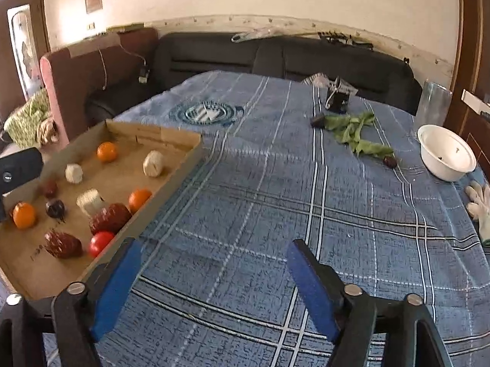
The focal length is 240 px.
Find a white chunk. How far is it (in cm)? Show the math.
Location: (154, 161)
Edges: (153, 150), (153, 177)
Size in pixels = 177 - 150 = 27 px
Actual size ≈ 3.7 cm
Depth = focal length * actual size / size in pixels = 240 * 3.7 / 27 = 32.9 cm
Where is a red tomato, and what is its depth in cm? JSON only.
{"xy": [100, 239], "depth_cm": 20.1}
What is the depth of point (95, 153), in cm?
36.9
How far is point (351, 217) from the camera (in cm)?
24.8
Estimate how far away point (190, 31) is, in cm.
157.1
